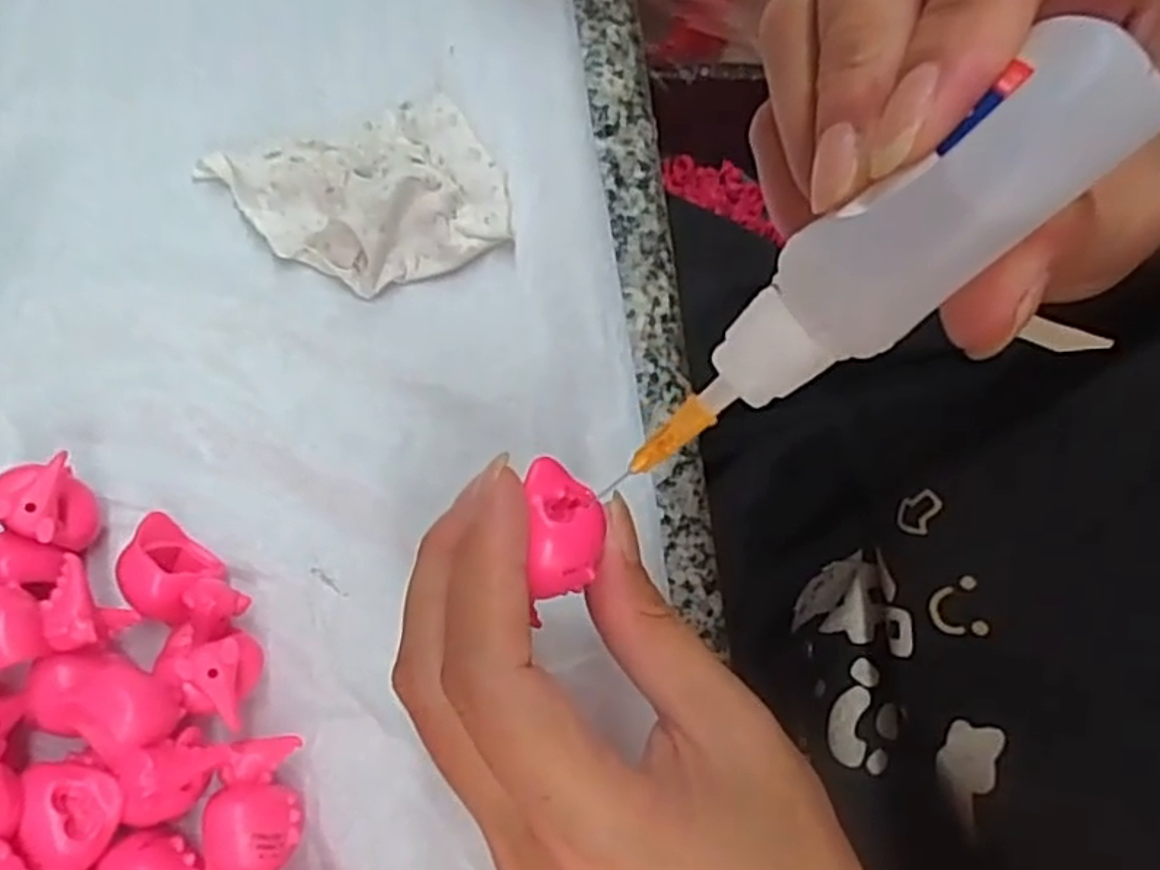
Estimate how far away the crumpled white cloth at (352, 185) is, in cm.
24.4
